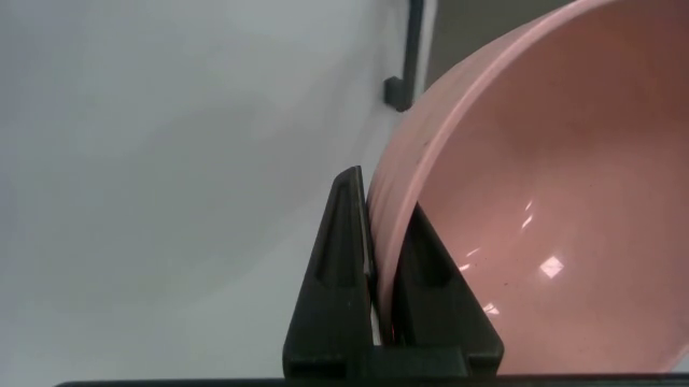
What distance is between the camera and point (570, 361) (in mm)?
139

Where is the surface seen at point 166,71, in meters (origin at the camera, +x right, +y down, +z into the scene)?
(-0.082, -0.059, 0.163)

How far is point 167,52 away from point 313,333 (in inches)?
5.85

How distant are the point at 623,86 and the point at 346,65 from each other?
0.15 m

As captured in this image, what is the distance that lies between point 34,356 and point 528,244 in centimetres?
32.0

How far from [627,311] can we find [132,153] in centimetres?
23.8

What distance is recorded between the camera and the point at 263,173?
24.4 cm

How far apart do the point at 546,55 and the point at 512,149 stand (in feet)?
0.13

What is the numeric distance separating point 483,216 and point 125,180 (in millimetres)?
183

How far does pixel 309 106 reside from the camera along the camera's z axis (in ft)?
0.74

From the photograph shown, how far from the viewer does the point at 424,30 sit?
244mm

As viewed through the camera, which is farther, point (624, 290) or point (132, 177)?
point (132, 177)

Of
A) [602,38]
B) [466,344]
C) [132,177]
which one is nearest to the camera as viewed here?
[466,344]

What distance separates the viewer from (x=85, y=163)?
172 mm

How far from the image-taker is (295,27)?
185 mm

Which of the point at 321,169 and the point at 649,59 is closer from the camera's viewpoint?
the point at 649,59

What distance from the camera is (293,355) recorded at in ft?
0.21

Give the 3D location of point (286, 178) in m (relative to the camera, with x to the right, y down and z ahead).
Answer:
(-0.042, -0.014, 0.262)

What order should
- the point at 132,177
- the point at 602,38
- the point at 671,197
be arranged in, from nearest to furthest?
1. the point at 602,38
2. the point at 671,197
3. the point at 132,177

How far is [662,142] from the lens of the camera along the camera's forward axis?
0.13 meters

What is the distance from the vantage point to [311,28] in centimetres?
19.0

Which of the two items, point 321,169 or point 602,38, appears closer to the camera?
point 602,38

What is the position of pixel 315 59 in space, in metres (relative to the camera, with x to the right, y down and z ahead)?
(-0.016, -0.080, 0.205)
